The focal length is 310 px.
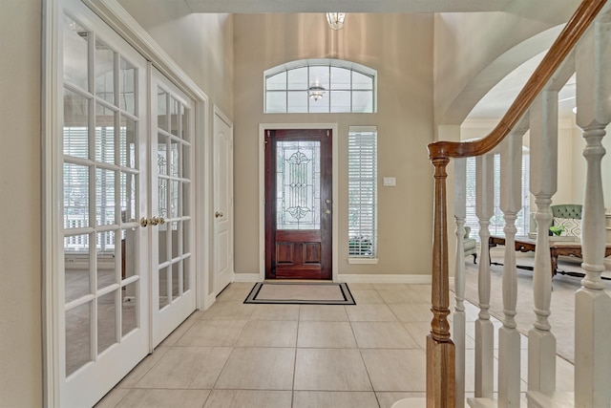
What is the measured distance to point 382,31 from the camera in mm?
3908

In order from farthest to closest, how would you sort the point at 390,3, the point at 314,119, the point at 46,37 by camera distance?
the point at 314,119, the point at 390,3, the point at 46,37

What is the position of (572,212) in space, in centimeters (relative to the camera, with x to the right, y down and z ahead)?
(485, 16, 556)

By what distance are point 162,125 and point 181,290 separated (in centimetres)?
134

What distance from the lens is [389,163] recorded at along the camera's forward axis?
155 inches

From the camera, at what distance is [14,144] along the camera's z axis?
106 centimetres

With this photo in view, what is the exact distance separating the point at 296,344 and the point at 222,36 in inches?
130

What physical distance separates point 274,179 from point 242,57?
1609mm

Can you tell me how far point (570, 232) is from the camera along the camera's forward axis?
5.03 meters

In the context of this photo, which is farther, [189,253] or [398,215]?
[398,215]

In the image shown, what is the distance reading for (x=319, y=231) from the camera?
159 inches

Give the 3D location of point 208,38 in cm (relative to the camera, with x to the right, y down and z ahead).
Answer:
(-95, -162, 300)

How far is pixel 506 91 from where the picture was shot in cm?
452

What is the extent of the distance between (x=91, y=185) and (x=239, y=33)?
320 centimetres

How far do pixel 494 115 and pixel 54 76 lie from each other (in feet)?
21.5

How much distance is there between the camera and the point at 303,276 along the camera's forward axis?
13.3 ft

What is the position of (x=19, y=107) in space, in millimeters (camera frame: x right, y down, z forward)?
(-1007, -340, 1076)

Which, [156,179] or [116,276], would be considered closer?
[116,276]

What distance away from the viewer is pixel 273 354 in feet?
6.68

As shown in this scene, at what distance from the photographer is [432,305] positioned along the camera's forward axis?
1257 mm

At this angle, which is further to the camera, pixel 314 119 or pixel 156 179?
pixel 314 119

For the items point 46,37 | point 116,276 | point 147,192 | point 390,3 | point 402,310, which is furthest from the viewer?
point 402,310

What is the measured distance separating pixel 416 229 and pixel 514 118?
10.4 feet
